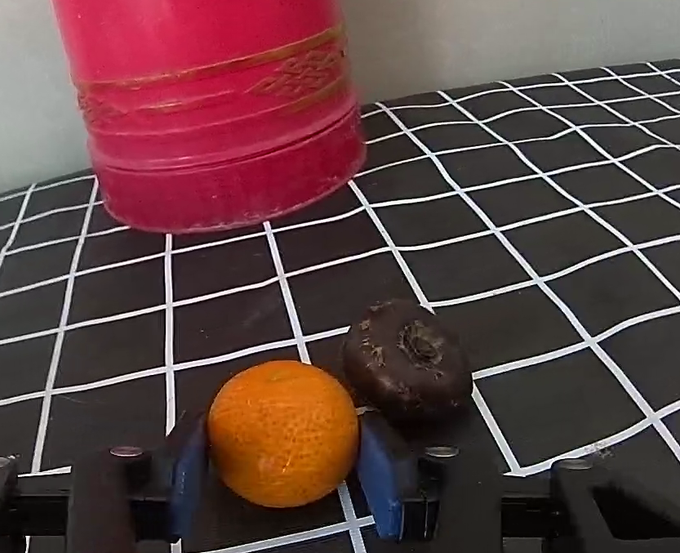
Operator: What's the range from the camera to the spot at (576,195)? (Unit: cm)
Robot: It's about 26.4 cm away.
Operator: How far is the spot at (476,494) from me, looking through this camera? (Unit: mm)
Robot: Looks like 88 mm.
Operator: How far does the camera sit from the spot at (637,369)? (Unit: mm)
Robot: I'd estimate 173 mm.
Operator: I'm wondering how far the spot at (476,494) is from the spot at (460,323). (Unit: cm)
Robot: About 11.6 cm.
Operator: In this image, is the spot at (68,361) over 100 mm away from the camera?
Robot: Yes
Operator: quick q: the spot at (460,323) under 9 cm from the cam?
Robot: No
